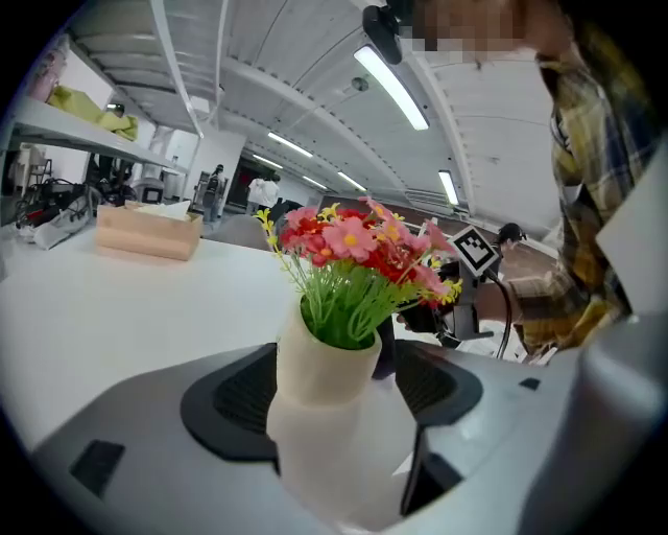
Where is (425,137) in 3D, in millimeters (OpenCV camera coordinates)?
(1449, -2122, 1959)

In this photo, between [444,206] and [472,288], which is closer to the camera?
[472,288]

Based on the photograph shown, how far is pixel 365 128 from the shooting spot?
2.36 meters

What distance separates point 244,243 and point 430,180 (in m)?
4.09

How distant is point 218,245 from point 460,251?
0.58m

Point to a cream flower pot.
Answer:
[324,401]

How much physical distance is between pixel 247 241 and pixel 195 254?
2.625 feet

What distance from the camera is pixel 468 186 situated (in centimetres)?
232.1

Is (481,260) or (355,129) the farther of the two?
(355,129)

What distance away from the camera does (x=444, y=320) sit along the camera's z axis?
19.9 centimetres

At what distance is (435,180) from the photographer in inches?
121.01

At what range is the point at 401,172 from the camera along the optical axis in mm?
3526

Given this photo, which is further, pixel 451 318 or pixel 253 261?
pixel 253 261

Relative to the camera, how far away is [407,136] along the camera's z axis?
2.14 m

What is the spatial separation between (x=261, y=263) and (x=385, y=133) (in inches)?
128.37

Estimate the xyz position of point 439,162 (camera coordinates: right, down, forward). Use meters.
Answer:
(1.980, -2.004, 2.395)

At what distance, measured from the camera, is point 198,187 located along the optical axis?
3.58 metres

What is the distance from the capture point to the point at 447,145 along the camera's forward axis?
6.152 feet
